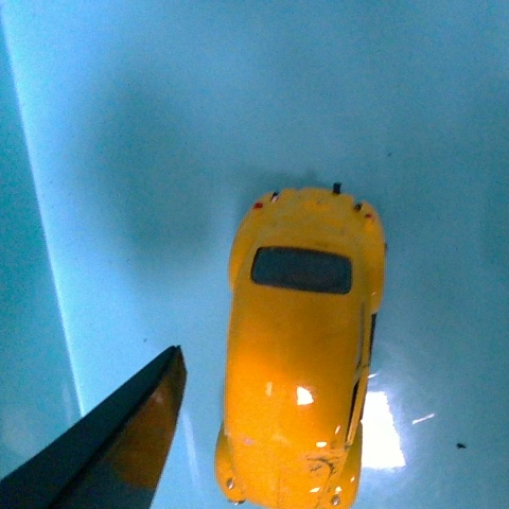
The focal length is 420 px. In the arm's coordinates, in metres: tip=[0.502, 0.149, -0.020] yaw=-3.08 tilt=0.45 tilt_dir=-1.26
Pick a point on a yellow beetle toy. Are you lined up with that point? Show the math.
Yellow beetle toy: pixel (302, 339)
Where the gripper would land: (344, 349)
Offset right in the picture ≈ -0.010 m
Offset up in the picture ≈ 0.004 m
Picture right, in the arm's axes = (cos(yaw), sin(yaw)) = (cos(-3.08), sin(-3.08)) = (-0.998, -0.062)
Picture up, in the arm's axes = (-sin(yaw), cos(yaw)) = (0.062, -0.998)
Move = offset right · picture right + offset up · picture up = -0.010 · (-0.998, -0.062) + 0.004 · (0.062, -0.998) = (0.010, -0.003) m
Target = tip + move = (0.502, 0.149) + (0.010, -0.003) = (0.512, 0.146) m
Length of the move = √(0.010² + (-0.003)²) = 0.010 m
Lined up (within 0.02 m)? 0.010 < 0.02, so yes
